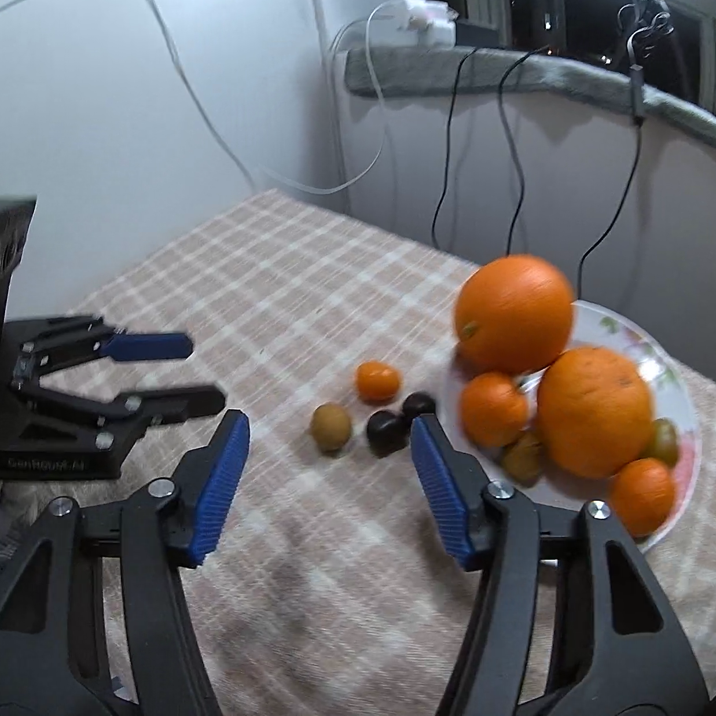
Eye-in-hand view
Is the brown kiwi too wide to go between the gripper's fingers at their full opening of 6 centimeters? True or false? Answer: False.
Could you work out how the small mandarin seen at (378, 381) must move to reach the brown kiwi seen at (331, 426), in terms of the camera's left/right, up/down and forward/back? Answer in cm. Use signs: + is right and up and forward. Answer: -2.9, -2.1, -2.7
